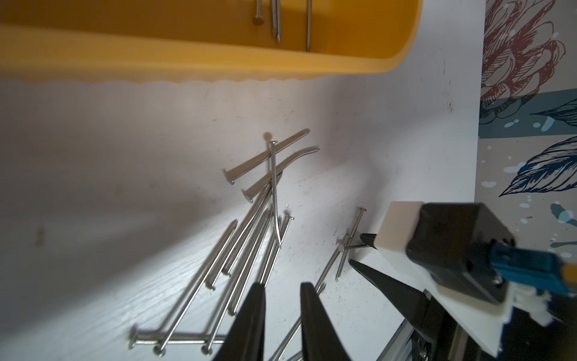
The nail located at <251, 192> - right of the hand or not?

Nope.

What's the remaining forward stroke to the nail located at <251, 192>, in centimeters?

5.5 centimeters.

